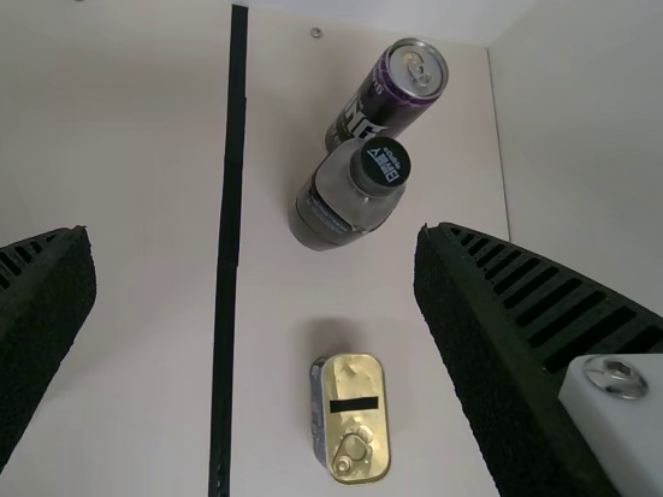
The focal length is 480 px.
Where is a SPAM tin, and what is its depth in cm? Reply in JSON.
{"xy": [355, 416], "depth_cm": 39.0}
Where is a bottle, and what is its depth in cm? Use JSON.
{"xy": [348, 200], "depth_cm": 34.8}
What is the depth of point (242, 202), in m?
0.466
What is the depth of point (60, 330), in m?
0.094
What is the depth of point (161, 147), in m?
0.462
